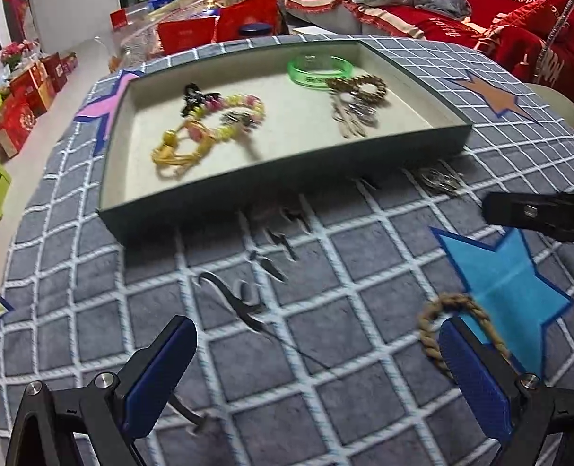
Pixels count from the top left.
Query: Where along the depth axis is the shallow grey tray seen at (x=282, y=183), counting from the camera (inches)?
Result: 7.2 in
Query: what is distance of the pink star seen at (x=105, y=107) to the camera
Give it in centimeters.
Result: 29.7 cm
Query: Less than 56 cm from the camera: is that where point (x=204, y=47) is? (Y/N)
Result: Y
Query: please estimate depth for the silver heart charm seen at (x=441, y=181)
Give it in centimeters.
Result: 20.2 cm
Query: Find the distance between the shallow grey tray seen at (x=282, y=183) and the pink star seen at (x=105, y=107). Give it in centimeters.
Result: 28.9 cm
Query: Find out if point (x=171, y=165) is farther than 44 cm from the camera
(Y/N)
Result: N
